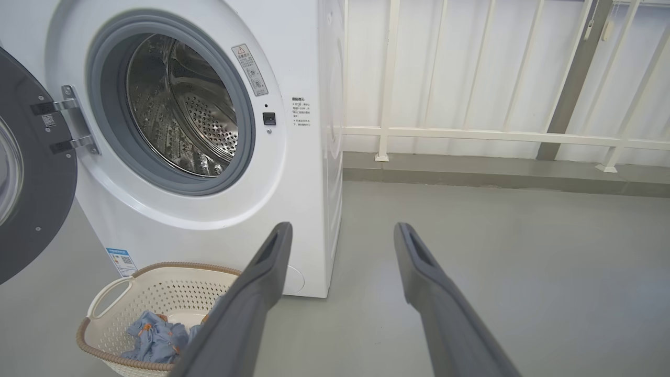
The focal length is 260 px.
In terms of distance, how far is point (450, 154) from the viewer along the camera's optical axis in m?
1.39

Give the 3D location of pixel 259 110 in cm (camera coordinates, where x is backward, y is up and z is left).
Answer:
(-43.8, 12.9, 12.2)

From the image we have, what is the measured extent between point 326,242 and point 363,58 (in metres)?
0.92

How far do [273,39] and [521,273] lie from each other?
0.84m

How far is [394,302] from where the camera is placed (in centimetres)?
63.8

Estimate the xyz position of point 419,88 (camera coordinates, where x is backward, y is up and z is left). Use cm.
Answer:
(-119.5, 45.5, -40.1)

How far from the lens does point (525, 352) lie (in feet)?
1.70

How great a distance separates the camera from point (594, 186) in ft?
3.62

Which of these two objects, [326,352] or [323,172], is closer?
[323,172]

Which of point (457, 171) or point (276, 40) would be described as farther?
point (457, 171)

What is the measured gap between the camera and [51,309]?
0.63 metres

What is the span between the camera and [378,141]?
1.33 m

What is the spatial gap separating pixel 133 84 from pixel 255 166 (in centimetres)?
33.7

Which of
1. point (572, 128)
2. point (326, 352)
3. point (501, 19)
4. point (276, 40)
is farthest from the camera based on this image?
point (572, 128)

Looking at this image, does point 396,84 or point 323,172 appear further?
point 396,84

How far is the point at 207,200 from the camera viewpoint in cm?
54.4

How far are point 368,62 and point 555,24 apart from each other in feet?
2.53

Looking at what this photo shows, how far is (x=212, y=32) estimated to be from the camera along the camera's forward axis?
0.39 metres

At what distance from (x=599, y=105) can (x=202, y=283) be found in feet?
5.29

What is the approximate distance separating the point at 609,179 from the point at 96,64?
5.789 feet

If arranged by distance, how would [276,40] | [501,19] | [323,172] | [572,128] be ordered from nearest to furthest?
[276,40]
[323,172]
[501,19]
[572,128]

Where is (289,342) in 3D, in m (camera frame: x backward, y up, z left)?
(-0.552, -0.332, 0.091)

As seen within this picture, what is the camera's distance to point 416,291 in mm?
79
